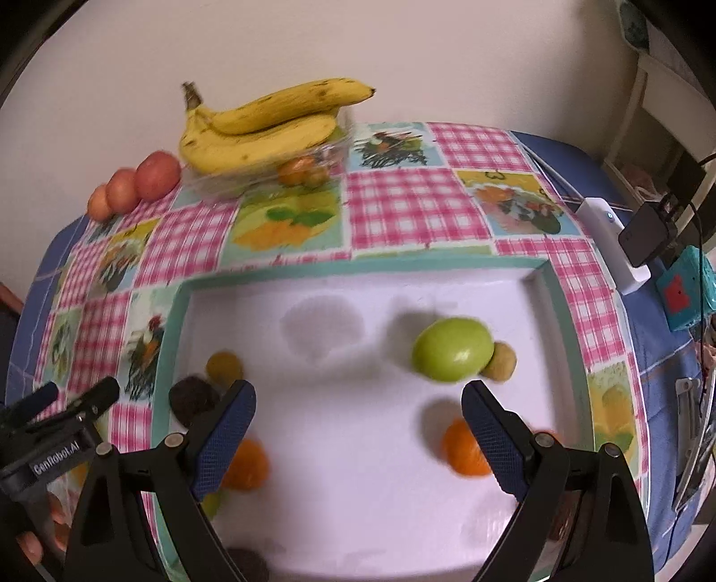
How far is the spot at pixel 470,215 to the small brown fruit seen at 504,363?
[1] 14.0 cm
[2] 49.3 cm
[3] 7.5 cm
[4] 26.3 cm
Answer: [1]
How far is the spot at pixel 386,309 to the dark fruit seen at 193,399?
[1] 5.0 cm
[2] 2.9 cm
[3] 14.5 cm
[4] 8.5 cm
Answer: [3]
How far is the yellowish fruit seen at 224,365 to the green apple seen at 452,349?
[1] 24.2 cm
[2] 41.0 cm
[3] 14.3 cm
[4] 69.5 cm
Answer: [3]
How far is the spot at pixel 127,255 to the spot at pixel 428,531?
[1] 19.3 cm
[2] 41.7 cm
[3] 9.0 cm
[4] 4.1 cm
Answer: [2]
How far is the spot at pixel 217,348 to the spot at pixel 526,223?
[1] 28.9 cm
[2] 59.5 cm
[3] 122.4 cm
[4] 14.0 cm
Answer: [1]
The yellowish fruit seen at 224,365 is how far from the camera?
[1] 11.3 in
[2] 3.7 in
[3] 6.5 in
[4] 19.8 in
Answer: [3]
